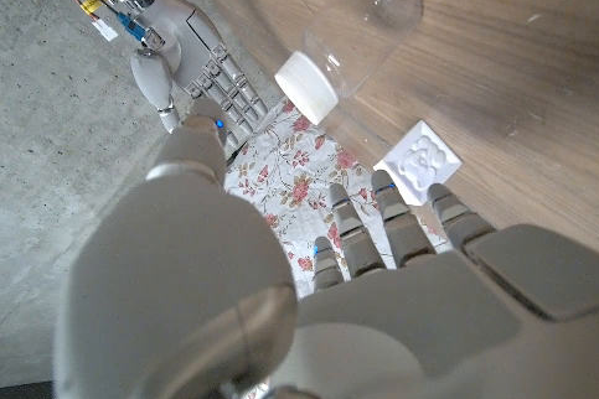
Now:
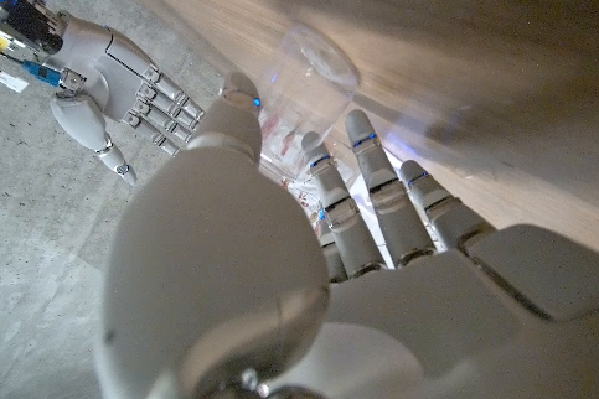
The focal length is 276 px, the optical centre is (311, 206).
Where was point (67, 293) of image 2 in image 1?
[79, 249]
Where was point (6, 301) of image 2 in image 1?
[23, 244]
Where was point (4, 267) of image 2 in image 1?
[29, 209]
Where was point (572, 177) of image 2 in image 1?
out of view
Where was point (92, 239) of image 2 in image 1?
[113, 202]
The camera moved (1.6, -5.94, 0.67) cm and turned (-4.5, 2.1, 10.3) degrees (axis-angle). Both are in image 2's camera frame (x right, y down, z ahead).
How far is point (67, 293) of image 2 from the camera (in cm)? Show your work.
In image 1: (79, 249)
Lens distortion: small, but non-square pixels can throw off triangulation
Estimated depth ~ 92.2 cm
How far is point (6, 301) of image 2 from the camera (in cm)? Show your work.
In image 1: (23, 244)
Lens distortion: small, but non-square pixels can throw off triangulation
Estimated depth ~ 80.7 cm
